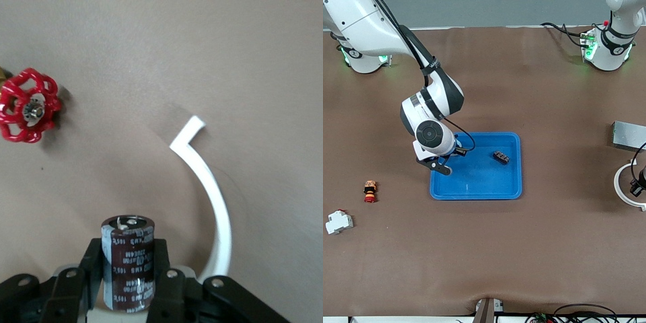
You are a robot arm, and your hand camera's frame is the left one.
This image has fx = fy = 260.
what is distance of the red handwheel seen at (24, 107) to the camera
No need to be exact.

approx. 16 cm

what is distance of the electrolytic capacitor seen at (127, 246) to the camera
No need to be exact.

approx. 13 cm

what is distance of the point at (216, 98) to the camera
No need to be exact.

approx. 18 cm

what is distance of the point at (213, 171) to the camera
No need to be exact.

approx. 19 cm

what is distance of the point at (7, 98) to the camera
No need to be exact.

approx. 15 cm

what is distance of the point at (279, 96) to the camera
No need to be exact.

approx. 18 cm

